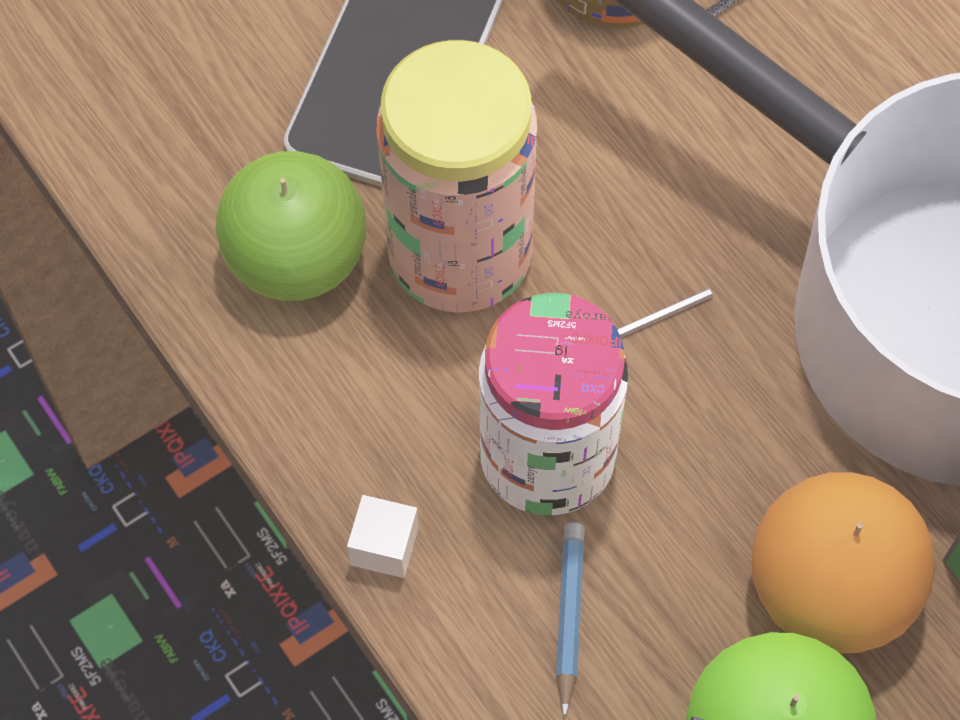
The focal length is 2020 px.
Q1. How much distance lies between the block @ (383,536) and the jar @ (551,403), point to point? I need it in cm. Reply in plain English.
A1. It's about 11.7 cm.

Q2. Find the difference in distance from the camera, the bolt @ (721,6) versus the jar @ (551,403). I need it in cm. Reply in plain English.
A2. Around 21.0 cm deeper.

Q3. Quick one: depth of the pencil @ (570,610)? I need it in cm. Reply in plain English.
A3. That's 90.5 cm.

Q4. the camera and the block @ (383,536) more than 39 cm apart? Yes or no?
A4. yes

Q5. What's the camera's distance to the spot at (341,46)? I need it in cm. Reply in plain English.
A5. The spot at (341,46) sits about 103.4 cm away.

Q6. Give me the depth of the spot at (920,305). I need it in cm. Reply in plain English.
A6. Around 97.4 cm.

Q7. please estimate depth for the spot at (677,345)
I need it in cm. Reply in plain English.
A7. About 97.0 cm.

